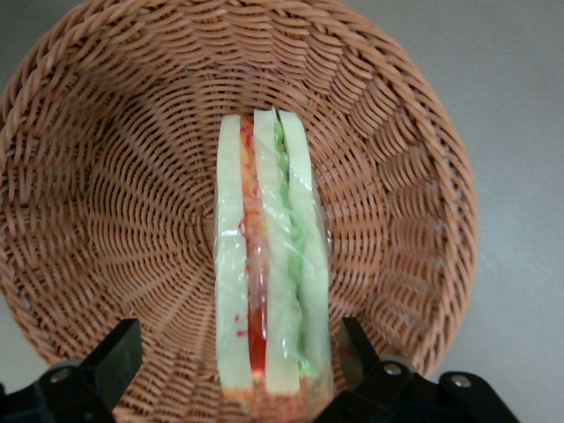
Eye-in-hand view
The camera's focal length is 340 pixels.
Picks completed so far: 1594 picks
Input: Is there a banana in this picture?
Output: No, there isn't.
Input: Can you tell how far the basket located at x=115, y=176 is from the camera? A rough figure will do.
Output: I'd estimate 236 mm.
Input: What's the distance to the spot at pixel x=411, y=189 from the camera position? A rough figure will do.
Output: Approximately 199 mm.
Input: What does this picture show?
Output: A wrapped sandwich lies in a round woven basket on a grey surface, with two black gripper fingers at the bottom edge.
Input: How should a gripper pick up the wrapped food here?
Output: Grip it gently by its sides so the soft bread isn't squashed and the wrapper doesn't tear.
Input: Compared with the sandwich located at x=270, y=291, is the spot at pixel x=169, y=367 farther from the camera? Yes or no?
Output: yes
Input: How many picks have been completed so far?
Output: So far, 1594 picks have been completed.
